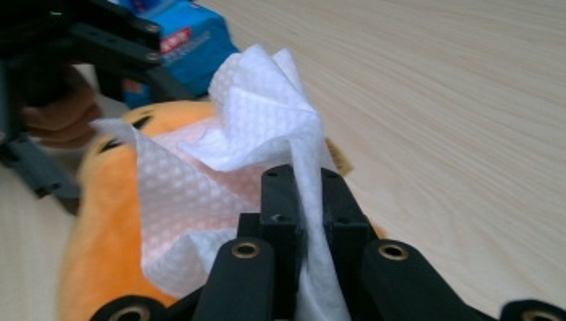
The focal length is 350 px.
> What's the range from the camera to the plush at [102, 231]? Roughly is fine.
Around 10 centimetres.
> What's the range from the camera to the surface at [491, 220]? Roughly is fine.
Around 21 centimetres.
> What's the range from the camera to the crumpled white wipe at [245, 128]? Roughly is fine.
Around 11 centimetres.
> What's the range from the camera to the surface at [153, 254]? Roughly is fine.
Around 10 centimetres.
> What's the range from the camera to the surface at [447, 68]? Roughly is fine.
Around 33 centimetres.
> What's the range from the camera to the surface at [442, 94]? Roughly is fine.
Around 30 centimetres.
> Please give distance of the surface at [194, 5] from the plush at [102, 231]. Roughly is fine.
Around 27 centimetres.
